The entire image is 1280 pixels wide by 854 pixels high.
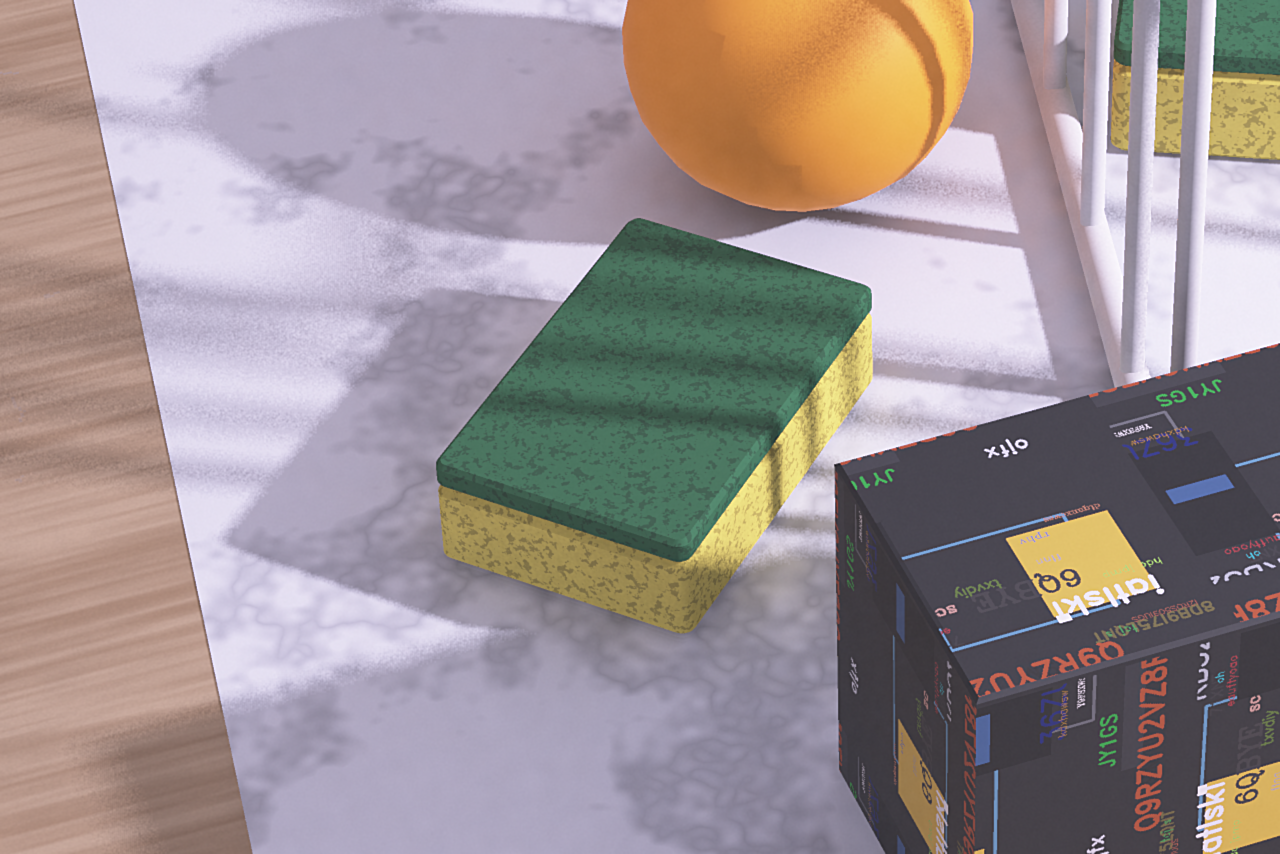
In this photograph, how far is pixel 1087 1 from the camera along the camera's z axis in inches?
37.79

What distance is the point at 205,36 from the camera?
1.07 m

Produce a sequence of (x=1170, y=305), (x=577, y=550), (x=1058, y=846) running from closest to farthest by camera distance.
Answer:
(x=1058, y=846) < (x=577, y=550) < (x=1170, y=305)

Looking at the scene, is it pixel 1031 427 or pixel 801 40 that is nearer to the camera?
pixel 1031 427

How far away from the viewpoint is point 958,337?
3.232 ft

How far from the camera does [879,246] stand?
100.9 cm

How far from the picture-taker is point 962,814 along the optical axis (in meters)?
0.82

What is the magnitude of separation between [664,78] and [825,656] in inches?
5.58

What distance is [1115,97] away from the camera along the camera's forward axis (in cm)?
102.0

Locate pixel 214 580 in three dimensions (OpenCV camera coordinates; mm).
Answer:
(-85, 31, 938)

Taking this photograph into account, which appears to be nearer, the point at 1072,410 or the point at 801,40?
the point at 1072,410

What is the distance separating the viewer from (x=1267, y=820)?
0.84 meters

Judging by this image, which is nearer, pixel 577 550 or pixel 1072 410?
pixel 1072 410

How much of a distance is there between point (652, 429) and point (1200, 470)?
0.14 meters

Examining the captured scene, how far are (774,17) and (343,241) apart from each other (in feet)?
0.37

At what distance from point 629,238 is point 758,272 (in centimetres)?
2.9

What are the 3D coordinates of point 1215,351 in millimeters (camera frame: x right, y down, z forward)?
(121, -16, 979)

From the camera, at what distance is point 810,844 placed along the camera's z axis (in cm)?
87.8

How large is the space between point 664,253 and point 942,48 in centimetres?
7.5

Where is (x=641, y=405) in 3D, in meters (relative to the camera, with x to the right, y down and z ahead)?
(0.000, -0.004, 0.933)

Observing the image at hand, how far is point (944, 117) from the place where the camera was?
996 mm

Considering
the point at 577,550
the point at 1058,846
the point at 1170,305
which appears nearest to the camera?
the point at 1058,846
